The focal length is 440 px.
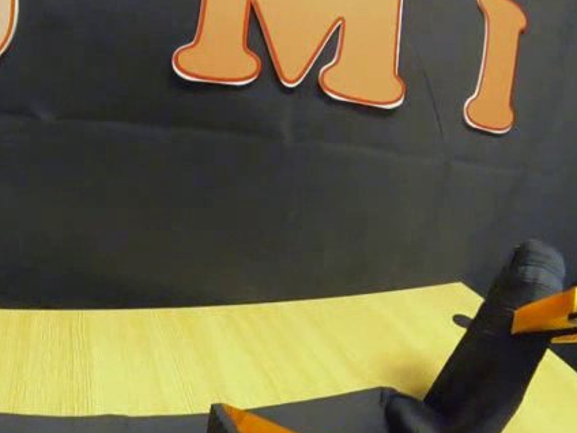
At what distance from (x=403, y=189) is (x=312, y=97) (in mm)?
275

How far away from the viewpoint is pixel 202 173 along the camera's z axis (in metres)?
0.642

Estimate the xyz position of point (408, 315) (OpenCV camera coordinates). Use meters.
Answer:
(0.264, 0.218, 0.867)

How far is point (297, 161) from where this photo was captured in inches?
27.26

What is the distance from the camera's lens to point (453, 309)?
3.039 ft

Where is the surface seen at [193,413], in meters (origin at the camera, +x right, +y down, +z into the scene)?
(-0.098, 0.279, 0.488)

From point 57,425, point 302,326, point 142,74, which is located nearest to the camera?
point 57,425

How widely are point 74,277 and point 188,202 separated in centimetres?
23.9

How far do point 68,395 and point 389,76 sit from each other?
701mm

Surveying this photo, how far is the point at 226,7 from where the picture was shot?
54.0 cm

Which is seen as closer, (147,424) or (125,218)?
(147,424)

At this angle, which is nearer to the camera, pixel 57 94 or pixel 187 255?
pixel 57 94

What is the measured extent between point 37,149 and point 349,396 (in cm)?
59.4

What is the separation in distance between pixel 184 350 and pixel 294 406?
7.73 inches

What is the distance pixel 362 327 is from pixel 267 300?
0.193 metres

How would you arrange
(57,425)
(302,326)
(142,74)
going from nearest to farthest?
(57,425) → (142,74) → (302,326)

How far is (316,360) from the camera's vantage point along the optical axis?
0.661 meters

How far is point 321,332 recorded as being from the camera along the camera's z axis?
745 millimetres

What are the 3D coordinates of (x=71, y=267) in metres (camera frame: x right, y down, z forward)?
(-0.345, 0.095, 0.631)

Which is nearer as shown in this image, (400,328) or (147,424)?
(147,424)

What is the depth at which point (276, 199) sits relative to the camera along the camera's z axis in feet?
2.328

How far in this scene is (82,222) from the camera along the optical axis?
1.977 feet

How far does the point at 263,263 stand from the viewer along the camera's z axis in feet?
2.506
